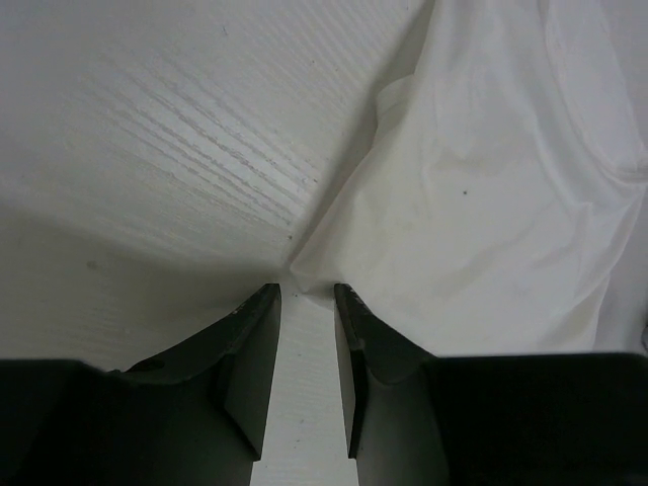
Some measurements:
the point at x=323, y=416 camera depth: 7.4 inches.
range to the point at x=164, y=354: 3.2 inches.
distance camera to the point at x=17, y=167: 3.8 inches.
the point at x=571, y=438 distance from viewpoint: 1.2 inches.
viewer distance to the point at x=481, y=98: 7.6 inches.
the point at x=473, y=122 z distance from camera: 7.7 inches.
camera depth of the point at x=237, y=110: 5.0 inches.
